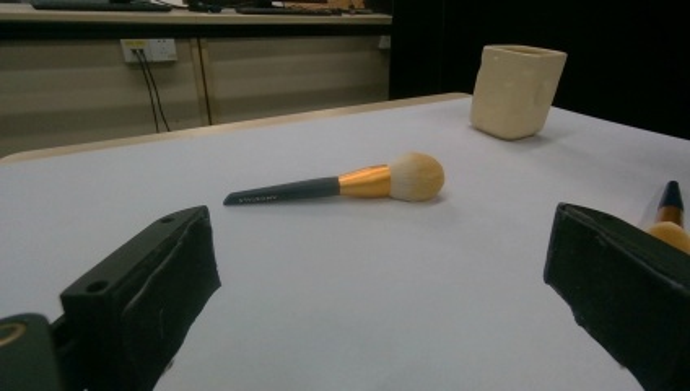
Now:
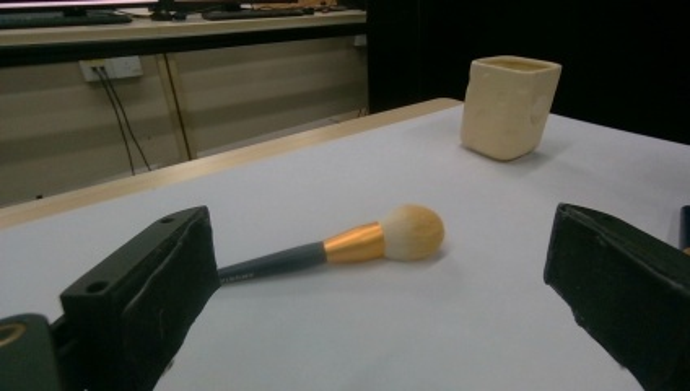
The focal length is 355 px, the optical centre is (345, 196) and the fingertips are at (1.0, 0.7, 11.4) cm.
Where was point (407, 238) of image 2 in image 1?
[411, 178]
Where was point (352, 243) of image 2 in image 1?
[362, 180]
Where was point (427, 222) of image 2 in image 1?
[430, 166]
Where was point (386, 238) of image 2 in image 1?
[392, 178]
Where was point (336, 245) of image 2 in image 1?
[348, 180]
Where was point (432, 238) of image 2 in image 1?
[432, 181]
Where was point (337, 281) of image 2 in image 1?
[346, 211]
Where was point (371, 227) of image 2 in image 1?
[381, 168]
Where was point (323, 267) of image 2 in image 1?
[336, 198]
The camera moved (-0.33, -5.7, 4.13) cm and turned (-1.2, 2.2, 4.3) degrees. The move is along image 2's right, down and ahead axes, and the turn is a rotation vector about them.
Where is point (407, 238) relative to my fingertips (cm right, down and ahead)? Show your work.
Match in image 1: (411, 178)
Lens distortion: small
Without the rotation = (411, 178) rotated by (1.2, -2.2, -4.3) degrees = (395, 166)
Parallax in y = 166 − 238 = -72 px
Pixels from centre = 166 − 196 = -30 px
Depth = (focal length × move down − pixels from centre × move ahead) / parallax = (355 × (-5.7) − (-30) × 4.13) / (-72) = (-2023.5 − (-123.9)) / (-72) = -1899.6 / (-72) = 26.4 cm
Right of the camera = (x − centre x) × depth / focal length = (407 − 345) × 26.4 / 355 = 4.6 cm
Down from the camera = (y − centre y) × depth / focal length = (238 − 196) × 26.4 / 355 = 3.1 cm
Offset = (right, down, depth) − fingertips = (4.6, 3.1, 26.4) − (1.0, 0.7, 11.4) = (3.6, 2.4, 15.0) cm
Would the fingertips close on that exact spot? no
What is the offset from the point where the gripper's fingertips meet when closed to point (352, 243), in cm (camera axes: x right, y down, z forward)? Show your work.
Match in image 1: (362, 180)
Lens distortion: small
Without the rotation = (362, 180) rotated by (1.2, -2.2, -4.3) degrees = (347, 172)
Parallax in y = 172 − 243 = -71 px
Pixels from centre = 172 − 196 = -24 px
Depth = (focal length × move down − pixels from centre × move ahead) / parallax = (355 × (-5.7) − (-24) × 4.13) / (-71) = (-2023.5 − (-99.12)) / (-71) = -1924.38 / (-71) = 27.1 cm
Right of the camera = (x − centre x) × depth / focal length = (352 − 345) × 27.1 / 355 = 0.5 cm
Down from the camera = (y − centre y) × depth / focal length = (243 − 196) × 27.1 / 355 = 3.6 cm
Offset = (right, down, depth) − fingertips = (0.5, 3.6, 27.1) − (1.0, 0.7, 11.4) = (-0.5, 2.9, 15.7) cm
Would the fingertips close on that exact spot? no
